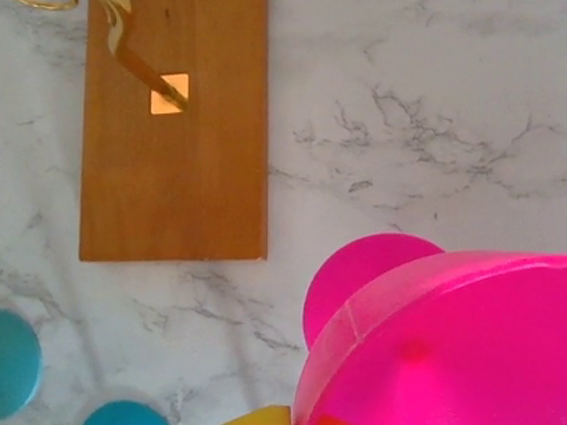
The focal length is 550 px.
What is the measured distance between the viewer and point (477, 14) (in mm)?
334

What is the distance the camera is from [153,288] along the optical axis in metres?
0.36

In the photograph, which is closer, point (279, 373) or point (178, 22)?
point (279, 373)

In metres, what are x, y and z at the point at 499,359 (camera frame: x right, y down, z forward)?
(0.047, 0.032, 0.118)

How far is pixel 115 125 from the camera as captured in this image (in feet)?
1.16

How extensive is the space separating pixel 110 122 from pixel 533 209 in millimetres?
265

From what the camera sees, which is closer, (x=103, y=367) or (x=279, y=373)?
(x=279, y=373)

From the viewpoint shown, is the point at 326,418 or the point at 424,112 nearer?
the point at 326,418

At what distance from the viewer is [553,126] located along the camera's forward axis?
316 millimetres

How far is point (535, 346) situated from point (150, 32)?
0.32m

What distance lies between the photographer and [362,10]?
1.147 ft

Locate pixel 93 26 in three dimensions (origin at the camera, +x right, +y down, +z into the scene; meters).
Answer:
(-0.126, -0.123, 0.367)

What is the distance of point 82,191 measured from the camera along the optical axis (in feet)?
1.16

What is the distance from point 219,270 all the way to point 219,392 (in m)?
0.08

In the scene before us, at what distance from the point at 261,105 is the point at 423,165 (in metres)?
0.10

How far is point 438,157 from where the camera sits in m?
0.33

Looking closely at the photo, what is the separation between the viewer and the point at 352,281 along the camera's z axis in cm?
22.9
